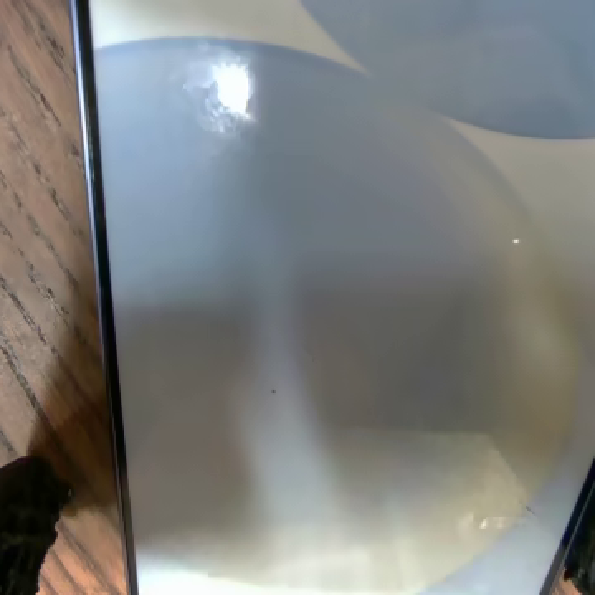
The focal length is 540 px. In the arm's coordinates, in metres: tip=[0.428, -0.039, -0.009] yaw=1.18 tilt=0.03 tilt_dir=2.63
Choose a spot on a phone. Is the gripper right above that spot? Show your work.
Phone: pixel (404, 179)
Spot straight below the gripper: (310, 486)
Error right in the image ≈ 0.012 m
Error up in the image ≈ 0.055 m
Image right, in the arm's axes = (cos(yaw), sin(yaw)) = (cos(1.18), sin(1.18)) = (0.381, 0.925)
Image up, in the arm's axes = (-sin(yaw), cos(yaw)) = (-0.925, 0.381)
Move = error right * image right + error up * image up = 0.012 * (0.381, 0.925) + 0.055 * (-0.925, 0.381) = (-0.046, 0.032) m
New position = tip + move = (0.428, -0.039) + (-0.046, 0.032) = (0.382, -0.007) m
Distance to move = sqrt((-0.046)^2 + 0.032^2) = 0.056 m
Lined up (within 0.02 m)? 0.056 >= 0.02, so no
